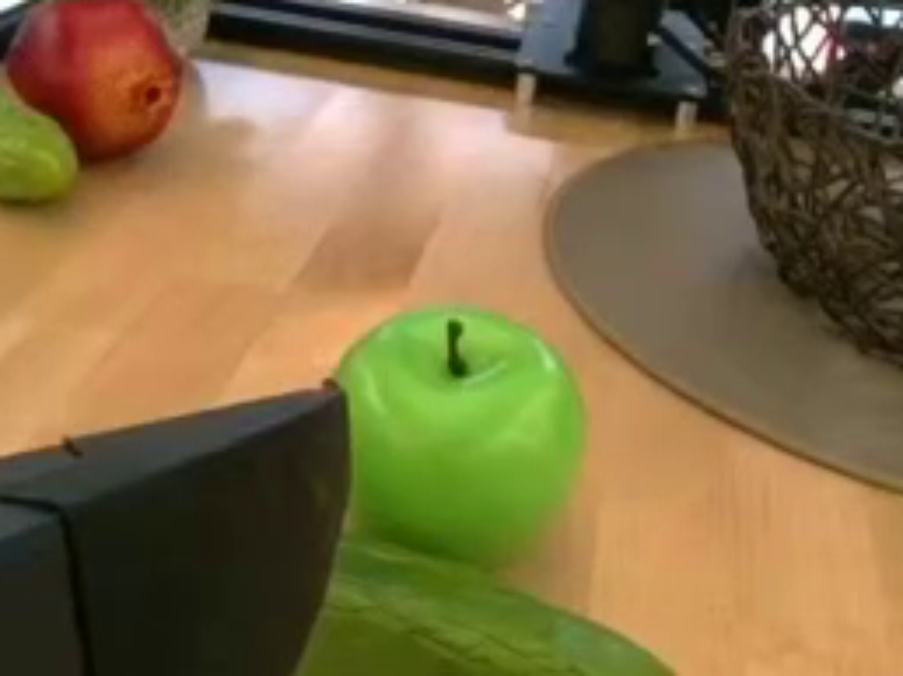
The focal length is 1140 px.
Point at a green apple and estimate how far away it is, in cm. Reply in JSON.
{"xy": [460, 394], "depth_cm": 32.2}
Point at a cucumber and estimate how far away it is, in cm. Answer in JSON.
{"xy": [446, 649], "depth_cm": 27.8}
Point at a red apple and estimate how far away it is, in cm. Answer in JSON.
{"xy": [96, 71], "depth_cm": 53.5}
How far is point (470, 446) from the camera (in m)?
0.32
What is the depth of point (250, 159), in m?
0.60
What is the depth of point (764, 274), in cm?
55.7
